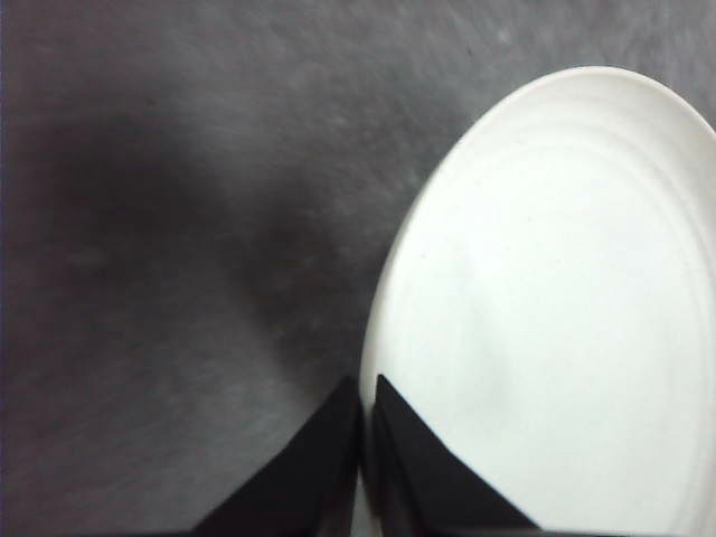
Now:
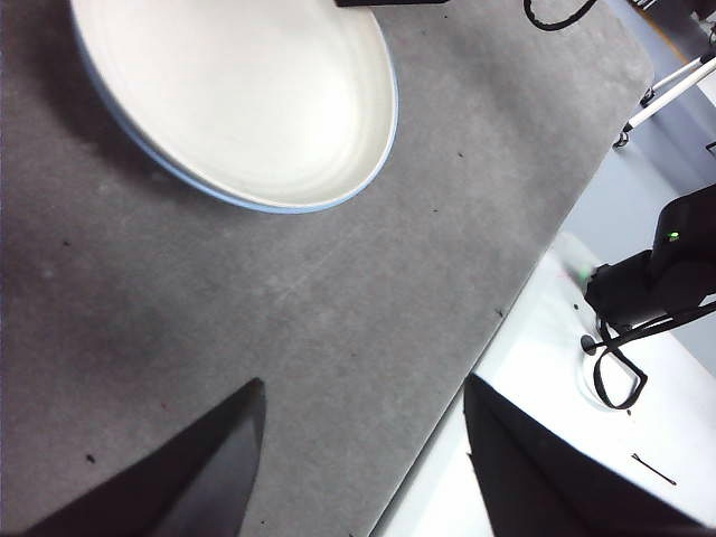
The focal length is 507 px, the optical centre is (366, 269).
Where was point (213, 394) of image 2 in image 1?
out of view
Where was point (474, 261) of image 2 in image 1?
out of view
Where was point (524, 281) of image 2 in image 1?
out of view
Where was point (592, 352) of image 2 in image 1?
out of view
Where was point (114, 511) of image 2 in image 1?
on the gripper
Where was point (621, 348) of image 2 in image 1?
out of view
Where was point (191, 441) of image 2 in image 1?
on the gripper
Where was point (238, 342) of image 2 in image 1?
out of view
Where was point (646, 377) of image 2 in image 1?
out of view
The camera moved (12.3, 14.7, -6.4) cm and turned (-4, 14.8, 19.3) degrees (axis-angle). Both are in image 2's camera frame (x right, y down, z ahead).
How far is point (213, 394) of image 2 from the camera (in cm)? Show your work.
Match in image 1: out of view, so can't triangulate
Estimated depth ≈ 30.5 cm
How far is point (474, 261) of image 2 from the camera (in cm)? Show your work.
Match in image 1: out of view, so can't triangulate
Estimated depth ≈ 45.2 cm
